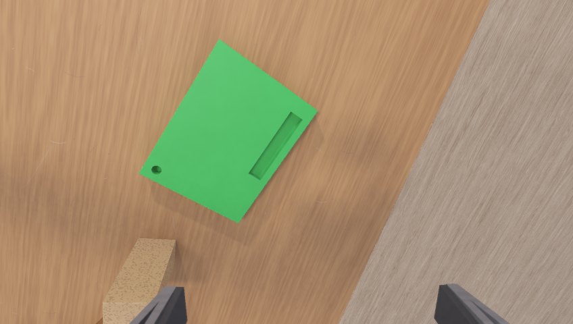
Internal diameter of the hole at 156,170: 1 cm
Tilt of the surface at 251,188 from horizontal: 0 degrees
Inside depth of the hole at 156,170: 1 cm
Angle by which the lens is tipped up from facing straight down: 21 degrees
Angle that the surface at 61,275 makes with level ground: 0 degrees
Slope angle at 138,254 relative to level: 90 degrees
